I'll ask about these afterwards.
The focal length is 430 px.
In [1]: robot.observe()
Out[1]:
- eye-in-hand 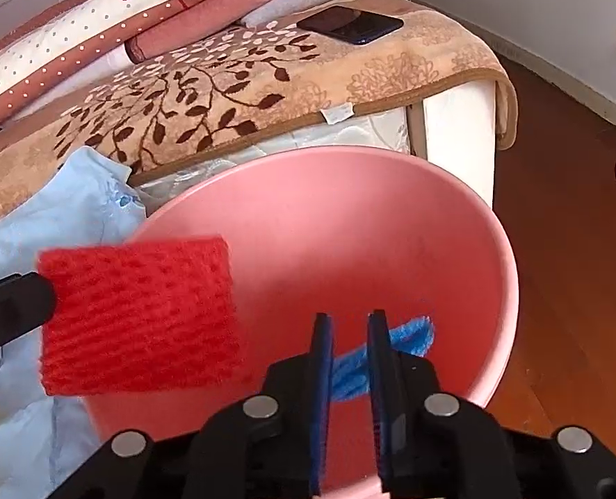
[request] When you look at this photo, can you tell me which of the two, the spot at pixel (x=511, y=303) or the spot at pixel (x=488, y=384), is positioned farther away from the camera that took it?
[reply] the spot at pixel (x=511, y=303)
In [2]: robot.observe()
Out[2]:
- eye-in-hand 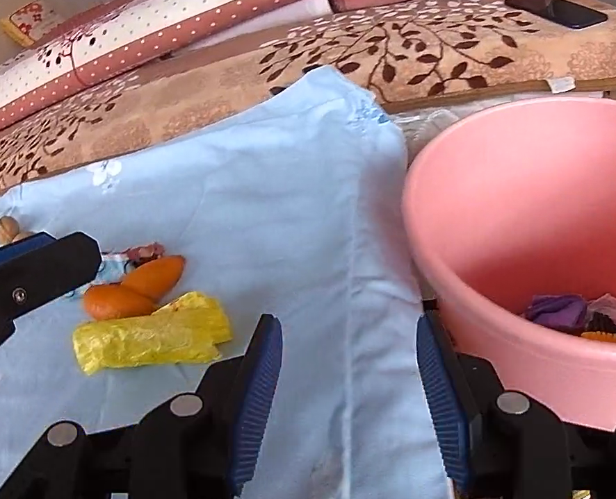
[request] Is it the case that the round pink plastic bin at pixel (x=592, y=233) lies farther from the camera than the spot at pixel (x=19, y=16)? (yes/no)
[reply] no
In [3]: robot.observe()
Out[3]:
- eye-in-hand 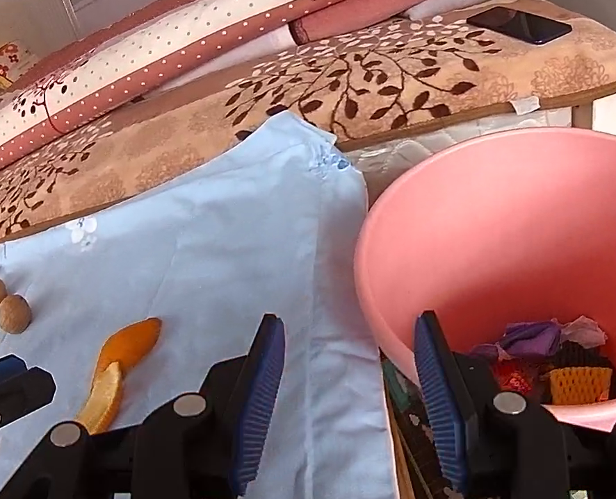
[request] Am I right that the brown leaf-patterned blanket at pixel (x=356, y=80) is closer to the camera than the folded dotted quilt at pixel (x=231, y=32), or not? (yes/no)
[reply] yes
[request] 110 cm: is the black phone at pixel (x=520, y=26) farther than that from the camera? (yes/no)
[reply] no
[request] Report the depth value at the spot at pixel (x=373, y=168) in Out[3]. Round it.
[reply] 50 cm
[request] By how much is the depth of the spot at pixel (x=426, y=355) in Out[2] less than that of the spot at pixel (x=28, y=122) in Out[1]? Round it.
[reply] 47 cm
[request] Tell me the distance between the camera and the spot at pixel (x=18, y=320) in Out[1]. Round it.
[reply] 13 cm
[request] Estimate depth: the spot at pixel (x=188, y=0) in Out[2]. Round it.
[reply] 62 cm
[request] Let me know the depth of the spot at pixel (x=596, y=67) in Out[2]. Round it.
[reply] 38 cm
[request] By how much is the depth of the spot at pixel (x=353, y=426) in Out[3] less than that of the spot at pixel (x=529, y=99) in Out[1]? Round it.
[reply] 104 cm
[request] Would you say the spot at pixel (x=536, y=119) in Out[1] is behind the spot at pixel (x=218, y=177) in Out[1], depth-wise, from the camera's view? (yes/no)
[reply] yes
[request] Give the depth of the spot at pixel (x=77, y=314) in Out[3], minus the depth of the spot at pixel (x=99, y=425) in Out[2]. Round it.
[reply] 13 cm
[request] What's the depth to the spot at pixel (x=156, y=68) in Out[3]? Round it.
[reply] 66 cm
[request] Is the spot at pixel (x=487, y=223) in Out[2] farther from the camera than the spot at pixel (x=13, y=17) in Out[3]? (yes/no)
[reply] no
